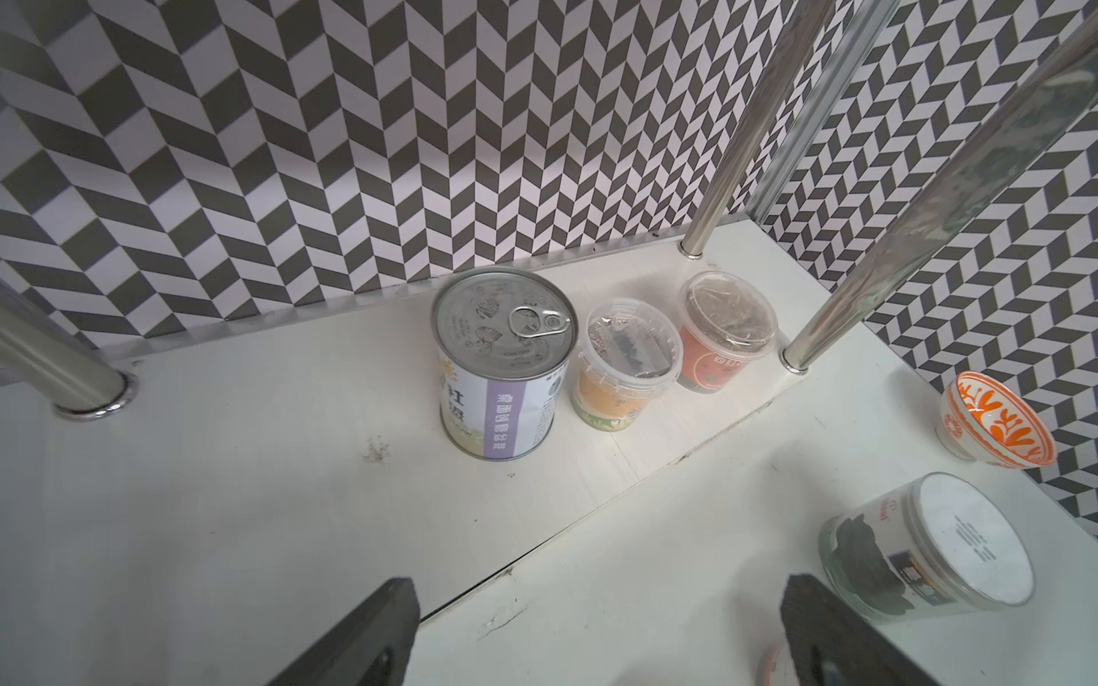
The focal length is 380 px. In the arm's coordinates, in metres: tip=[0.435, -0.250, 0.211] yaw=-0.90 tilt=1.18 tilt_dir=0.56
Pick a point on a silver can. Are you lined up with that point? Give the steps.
Silver can: at (501, 315)
Going straight down, the gripper lands at: (509, 659)
Offset right in the picture ≈ -0.032 m
Offset up in the picture ≈ 0.125 m
Picture right, in the arm's axes = (cos(yaw), sin(yaw)) = (cos(-0.90), sin(-0.90)) = (0.622, -0.783)
Picture up, in the arm's axes = (-sin(yaw), cos(yaw)) = (0.783, 0.622)
Move = offset right * picture right + offset up * picture up = -0.032 * (0.622, -0.783) + 0.125 * (0.783, 0.622) = (0.078, 0.103) m
New position = tip + move = (0.435, -0.250) + (0.078, 0.103) = (0.513, -0.147) m
Length of the move = sqrt(0.078^2 + 0.103^2) = 0.129 m
Lined up (within 0.02 m)? 0.129 >= 0.02, so no
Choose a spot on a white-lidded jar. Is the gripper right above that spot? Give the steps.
White-lidded jar: at (924, 553)
Going straight down, the gripper lands at: (509, 659)
Offset right in the picture ≈ 0.265 m
Offset up in the picture ≈ 0.053 m
Picture right, in the arm's axes = (cos(yaw), sin(yaw)) = (cos(-0.90), sin(-0.90)) = (0.622, -0.783)
Picture up, in the arm's axes = (-sin(yaw), cos(yaw)) = (0.783, 0.622)
Move = offset right * picture right + offset up * picture up = 0.265 * (0.622, -0.783) + 0.053 * (0.783, 0.622) = (0.206, -0.175) m
New position = tip + move = (0.435, -0.250) + (0.206, -0.175) = (0.641, -0.425) m
Length of the move = sqrt(0.206^2 + (-0.175)^2) = 0.270 m
Lined up (within 0.02 m)? 0.270 >= 0.02, so no
